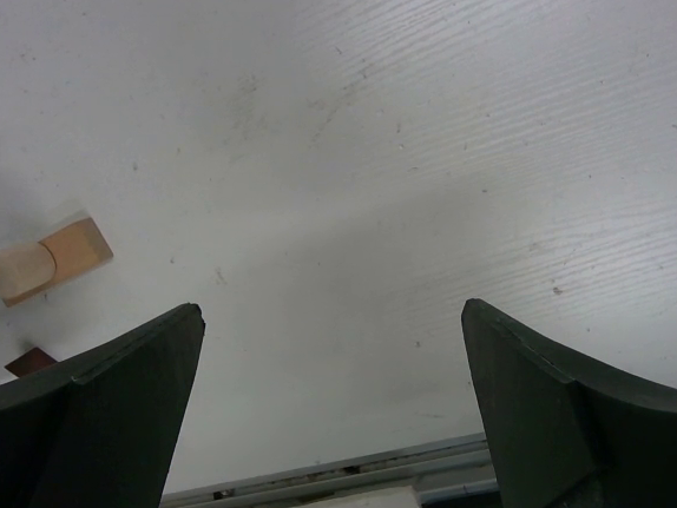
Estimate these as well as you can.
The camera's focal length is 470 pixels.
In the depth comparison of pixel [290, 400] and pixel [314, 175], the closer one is pixel [314, 175].
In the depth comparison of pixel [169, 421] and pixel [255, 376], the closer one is pixel [169, 421].
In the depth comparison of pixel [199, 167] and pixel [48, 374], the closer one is pixel [48, 374].
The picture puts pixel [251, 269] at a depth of 298 millimetres.
